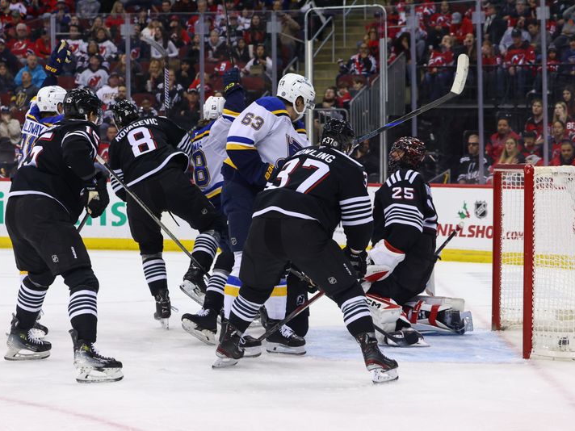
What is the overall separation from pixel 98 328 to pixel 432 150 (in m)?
7.49

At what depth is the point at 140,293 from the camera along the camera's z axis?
12.4 m

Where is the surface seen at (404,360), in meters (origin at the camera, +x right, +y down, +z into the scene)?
(0.52, 0.65, 8.21)

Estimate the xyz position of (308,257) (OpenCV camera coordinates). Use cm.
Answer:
(8, 16, 706)

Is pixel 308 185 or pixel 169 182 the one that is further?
pixel 169 182

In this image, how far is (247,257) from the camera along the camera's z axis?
292 inches

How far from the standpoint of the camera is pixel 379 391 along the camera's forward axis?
276 inches

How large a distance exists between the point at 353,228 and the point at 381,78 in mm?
9931

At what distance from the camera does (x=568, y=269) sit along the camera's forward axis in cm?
876

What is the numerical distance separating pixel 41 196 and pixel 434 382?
5.83 feet

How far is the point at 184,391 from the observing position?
7.00 metres

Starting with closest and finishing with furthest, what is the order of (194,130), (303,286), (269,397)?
(269,397), (303,286), (194,130)

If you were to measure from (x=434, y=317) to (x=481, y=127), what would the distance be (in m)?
7.35

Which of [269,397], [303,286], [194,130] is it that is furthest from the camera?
[194,130]

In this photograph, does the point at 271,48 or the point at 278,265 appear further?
the point at 271,48

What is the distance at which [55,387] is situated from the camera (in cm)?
709

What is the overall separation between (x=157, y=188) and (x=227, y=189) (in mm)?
726

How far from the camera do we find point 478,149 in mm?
16571

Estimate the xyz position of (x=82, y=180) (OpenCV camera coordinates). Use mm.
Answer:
(-872, -150, 7812)

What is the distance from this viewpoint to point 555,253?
351 inches

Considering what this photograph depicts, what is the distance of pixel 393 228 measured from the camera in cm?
897

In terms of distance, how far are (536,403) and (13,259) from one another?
9.88m
